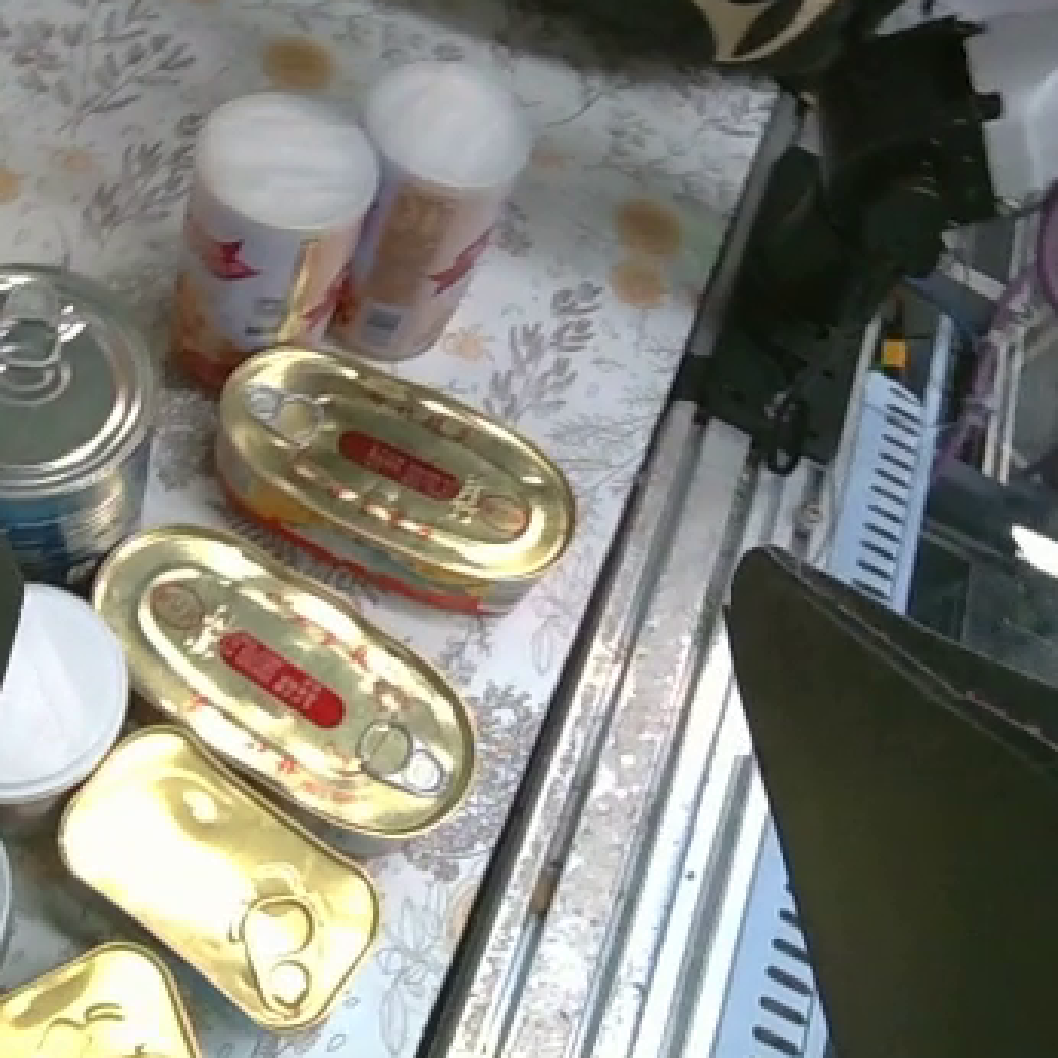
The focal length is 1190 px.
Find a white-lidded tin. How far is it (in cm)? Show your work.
Location: (62, 698)
Endpoints: (31, 819), (88, 606)
Apparent span = √((88 - 31)² + (819 - 606)²) = 220 px
True span ≈ 6.5 cm
Distance from the camera = focal length · true span / apparent span = 1190 · 6.5 / 220 = 35.2 cm
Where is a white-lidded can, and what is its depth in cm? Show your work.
Location: (288, 172)
Endpoints: (262, 347), (296, 99)
Apparent span = √((296 - 262)² + (347 - 99)²) = 250 px
True span ≈ 9.6 cm
Distance from the camera = focal length · true span / apparent span = 1190 · 9.6 / 250 = 45.7 cm
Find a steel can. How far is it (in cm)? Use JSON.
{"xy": [16, 371], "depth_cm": 37.0}
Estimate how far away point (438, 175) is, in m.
0.440
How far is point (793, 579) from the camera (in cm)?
12.7
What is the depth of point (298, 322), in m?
0.466
